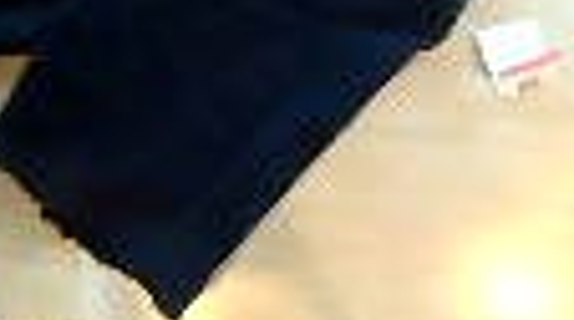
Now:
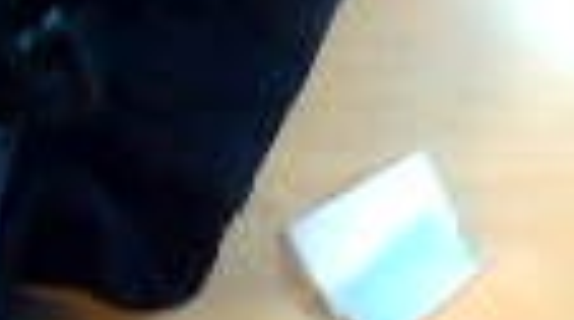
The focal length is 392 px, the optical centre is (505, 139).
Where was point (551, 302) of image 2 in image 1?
out of view
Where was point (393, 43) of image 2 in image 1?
out of view
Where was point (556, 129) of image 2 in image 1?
out of view
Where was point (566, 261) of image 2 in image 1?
out of view
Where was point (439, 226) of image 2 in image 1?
[532, 35]
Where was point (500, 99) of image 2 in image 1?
out of view
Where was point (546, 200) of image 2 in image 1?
out of view
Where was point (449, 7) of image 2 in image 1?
out of view
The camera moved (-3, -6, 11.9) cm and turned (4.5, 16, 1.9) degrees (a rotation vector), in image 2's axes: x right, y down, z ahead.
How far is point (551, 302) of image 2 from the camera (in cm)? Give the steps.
Same point in image 1: out of view, so can't triangulate
Estimated depth ≈ 11.4 cm
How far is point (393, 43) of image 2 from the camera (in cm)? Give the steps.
Same point in image 1: out of view, so can't triangulate
Estimated depth ≈ 8.8 cm
